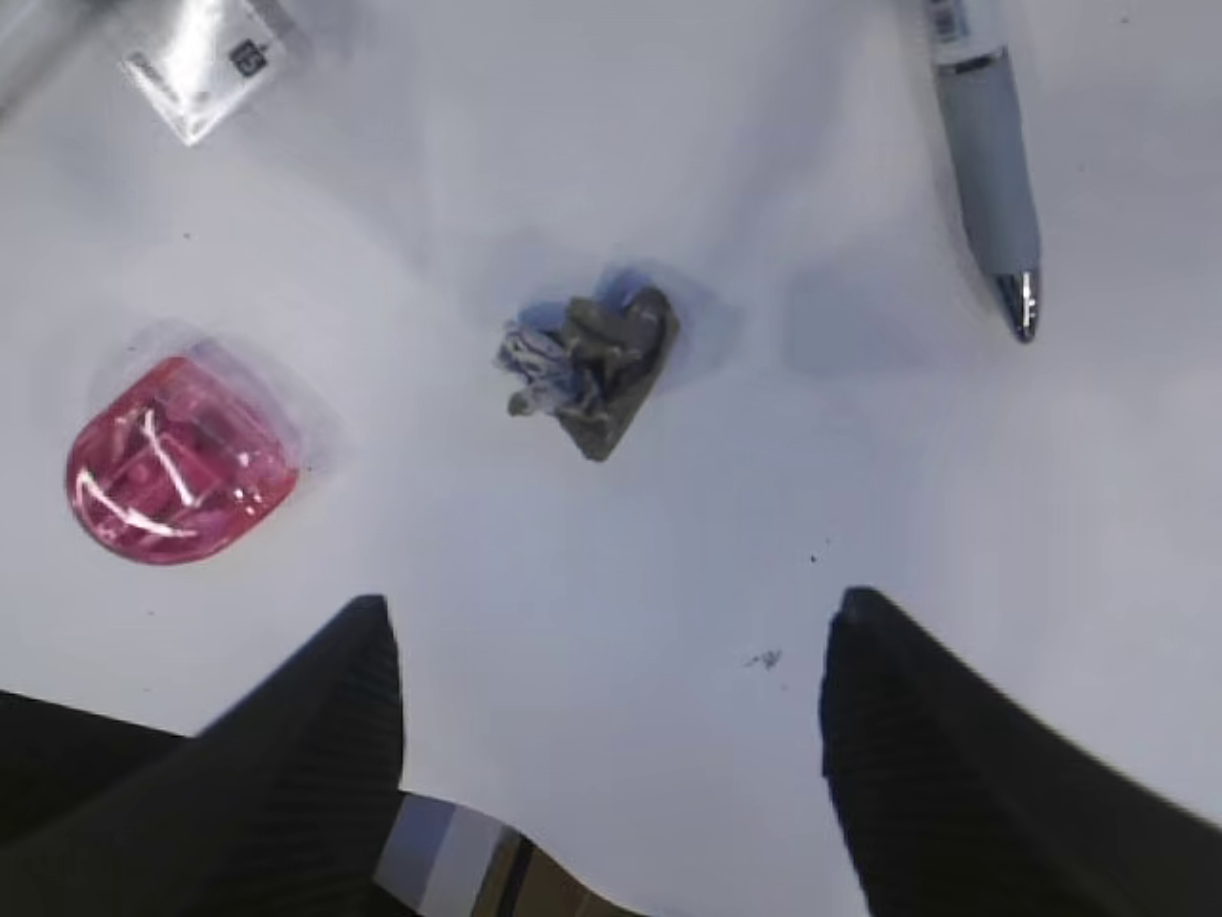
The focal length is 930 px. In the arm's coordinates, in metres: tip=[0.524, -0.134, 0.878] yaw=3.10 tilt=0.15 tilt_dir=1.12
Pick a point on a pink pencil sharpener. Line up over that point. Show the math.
Pink pencil sharpener: pixel (178, 461)
Spot straight below the gripper: (617, 413)
Gap right in the image ≈ -0.086 m
Gap up in the image ≈ -0.022 m
Image right, in the arm's axes = (cos(yaw), sin(yaw)) = (cos(3.10), sin(3.10)) = (-0.999, 0.042)
Image up, in the arm's axes = (-sin(yaw), cos(yaw)) = (-0.042, -0.999)
Move = gap right × image right + gap up × image up = -0.086 × (-0.999, 0.042) + (-0.022) × (-0.042, -0.999) = (0.087, 0.018) m
Goal = tip + move = (0.524, -0.134) + (0.087, 0.018) = (0.611, -0.116) m
Length of the move = √(0.087² + 0.018²) = 0.089 m
Lined up to begin with (within 0.02 m)? 0.089 ≥ 0.02, so no
